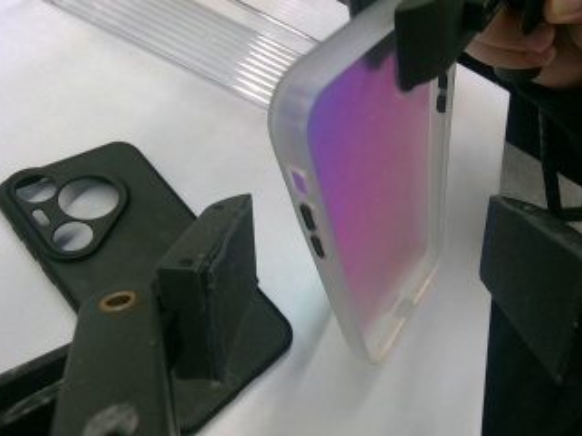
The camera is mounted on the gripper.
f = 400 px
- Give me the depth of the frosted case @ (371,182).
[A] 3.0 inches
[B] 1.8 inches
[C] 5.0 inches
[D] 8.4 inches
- [C]
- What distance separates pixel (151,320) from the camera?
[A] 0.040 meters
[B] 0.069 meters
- [B]
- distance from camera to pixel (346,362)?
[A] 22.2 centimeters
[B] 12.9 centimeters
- [A]
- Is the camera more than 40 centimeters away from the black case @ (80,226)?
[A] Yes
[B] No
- [B]
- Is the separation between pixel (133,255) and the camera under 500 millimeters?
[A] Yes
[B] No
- [A]
